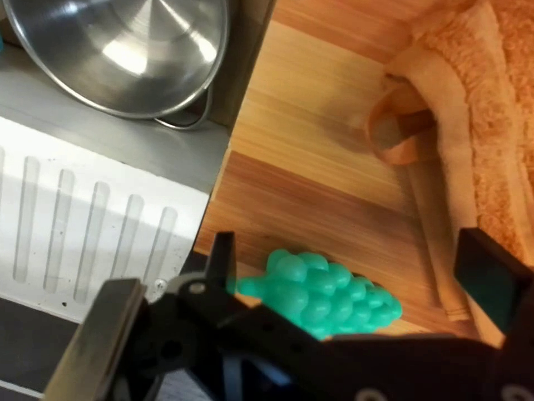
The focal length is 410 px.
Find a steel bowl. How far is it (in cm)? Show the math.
Position in the image: (128, 52)
Edge pixels: (33, 59), (222, 59)
Size in pixels = 222 − 33 = 189 px
True size ≈ 10.8 cm
Depth = focal length × true size ÷ size in pixels = 410 × 10.8 ÷ 189 = 23.4 cm
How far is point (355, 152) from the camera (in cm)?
18.9
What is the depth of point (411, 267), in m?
0.212
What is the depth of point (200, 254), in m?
0.223
